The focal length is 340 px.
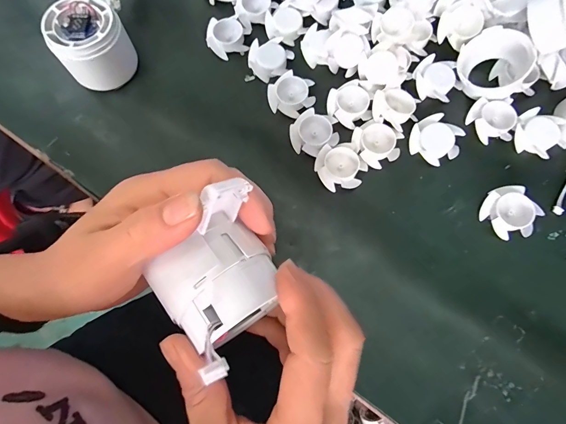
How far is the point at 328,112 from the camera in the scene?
0.297 meters

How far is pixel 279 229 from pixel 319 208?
0.121 ft

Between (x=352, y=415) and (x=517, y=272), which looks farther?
(x=352, y=415)

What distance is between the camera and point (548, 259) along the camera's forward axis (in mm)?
262

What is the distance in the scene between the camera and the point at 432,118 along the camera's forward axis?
284 mm

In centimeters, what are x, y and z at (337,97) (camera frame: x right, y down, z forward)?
(4.8, -10.0, 29.5)

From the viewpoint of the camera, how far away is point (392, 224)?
0.895 ft

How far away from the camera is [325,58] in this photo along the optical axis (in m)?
0.301

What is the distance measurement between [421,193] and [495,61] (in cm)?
14.1

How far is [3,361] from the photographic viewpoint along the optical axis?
0.774ft

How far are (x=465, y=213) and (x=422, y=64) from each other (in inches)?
5.37

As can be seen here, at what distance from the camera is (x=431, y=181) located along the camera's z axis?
0.283 metres

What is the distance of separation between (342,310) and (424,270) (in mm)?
122

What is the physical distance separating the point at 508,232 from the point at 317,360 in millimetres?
211

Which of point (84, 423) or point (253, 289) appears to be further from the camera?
point (84, 423)

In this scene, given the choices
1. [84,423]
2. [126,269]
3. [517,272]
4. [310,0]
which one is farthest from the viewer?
[310,0]

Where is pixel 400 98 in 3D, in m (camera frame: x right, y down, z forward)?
(0.101, -0.097, 0.289)

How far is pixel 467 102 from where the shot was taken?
296 millimetres

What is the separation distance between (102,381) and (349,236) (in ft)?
0.800

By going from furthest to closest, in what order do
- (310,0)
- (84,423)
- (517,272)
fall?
(310,0) → (517,272) → (84,423)

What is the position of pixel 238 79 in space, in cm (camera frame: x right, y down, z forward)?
(-4.1, -12.4, 31.4)

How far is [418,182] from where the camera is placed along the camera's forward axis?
28.3cm

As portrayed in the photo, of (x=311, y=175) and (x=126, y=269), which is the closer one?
(x=126, y=269)
